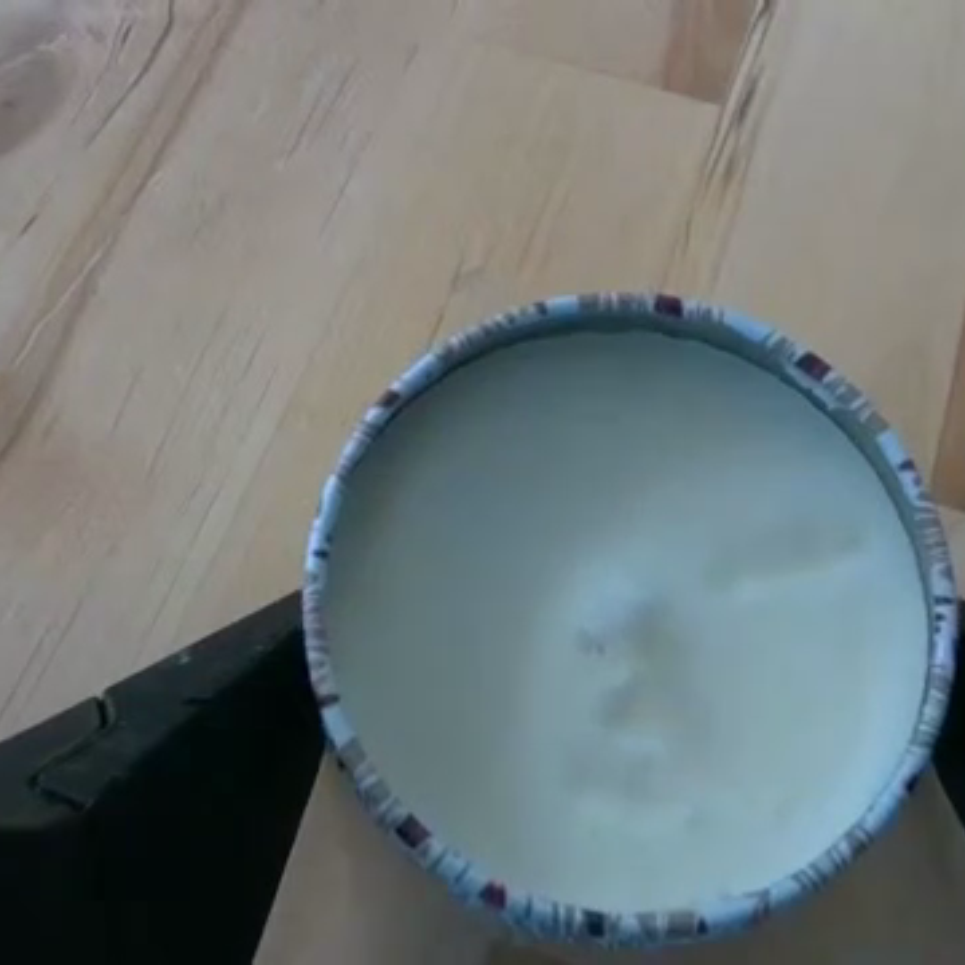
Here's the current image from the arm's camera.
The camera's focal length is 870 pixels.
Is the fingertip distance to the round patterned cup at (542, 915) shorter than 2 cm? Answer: no
